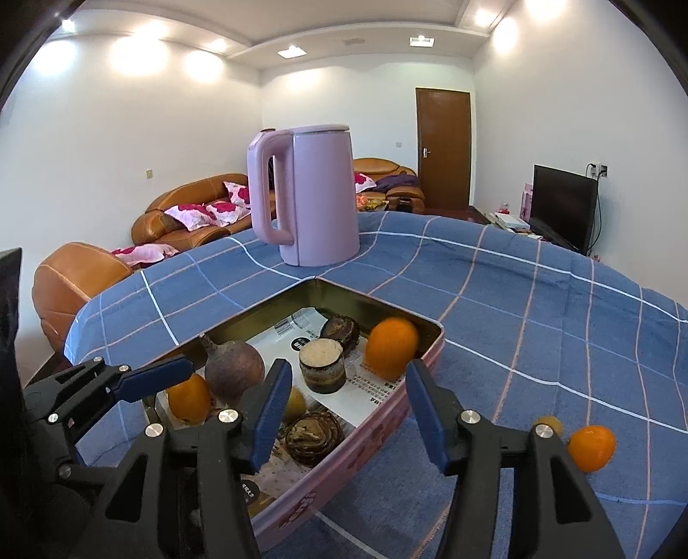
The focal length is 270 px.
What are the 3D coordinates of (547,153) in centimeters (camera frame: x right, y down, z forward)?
(161.0, -114.1, 142.4)

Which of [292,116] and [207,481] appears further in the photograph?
[292,116]

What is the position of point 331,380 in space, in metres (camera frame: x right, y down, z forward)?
(-0.011, 0.061, 0.185)

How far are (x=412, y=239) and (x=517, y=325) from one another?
21.2 centimetres

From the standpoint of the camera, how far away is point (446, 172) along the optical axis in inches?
143.65

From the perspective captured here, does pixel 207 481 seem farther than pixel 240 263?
No

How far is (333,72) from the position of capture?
3094mm

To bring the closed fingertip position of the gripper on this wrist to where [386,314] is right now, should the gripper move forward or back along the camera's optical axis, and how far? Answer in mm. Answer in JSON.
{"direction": "forward", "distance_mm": 90}

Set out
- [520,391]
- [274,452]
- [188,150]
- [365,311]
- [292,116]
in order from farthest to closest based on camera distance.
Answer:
[292,116] > [188,150] > [365,311] > [520,391] > [274,452]

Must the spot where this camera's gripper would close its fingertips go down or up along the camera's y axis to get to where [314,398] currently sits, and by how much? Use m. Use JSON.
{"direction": "down", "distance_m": 0.041}

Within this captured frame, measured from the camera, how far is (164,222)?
1870 millimetres

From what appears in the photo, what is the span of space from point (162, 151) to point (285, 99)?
7.962ft

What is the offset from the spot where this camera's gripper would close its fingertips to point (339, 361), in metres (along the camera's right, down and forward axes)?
(-0.006, 0.011, 0.056)

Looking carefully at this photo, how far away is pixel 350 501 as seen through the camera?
0.119 metres

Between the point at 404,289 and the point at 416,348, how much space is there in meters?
0.140

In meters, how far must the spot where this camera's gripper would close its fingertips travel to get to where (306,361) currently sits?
0.063

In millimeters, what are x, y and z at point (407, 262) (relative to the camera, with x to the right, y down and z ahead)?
(88, -48, 378)

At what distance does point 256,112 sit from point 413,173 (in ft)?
9.136

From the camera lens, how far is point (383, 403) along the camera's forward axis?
0.427ft

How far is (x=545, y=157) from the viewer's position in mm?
1462

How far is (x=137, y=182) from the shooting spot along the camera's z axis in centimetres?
179.0

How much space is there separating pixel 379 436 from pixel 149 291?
372 millimetres

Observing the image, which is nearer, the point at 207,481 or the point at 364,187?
the point at 207,481

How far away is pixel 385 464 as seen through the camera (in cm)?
13.9

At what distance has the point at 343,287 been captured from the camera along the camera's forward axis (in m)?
0.245

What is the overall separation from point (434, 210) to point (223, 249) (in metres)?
3.948

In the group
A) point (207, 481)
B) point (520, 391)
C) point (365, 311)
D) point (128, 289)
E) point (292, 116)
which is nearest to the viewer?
point (207, 481)
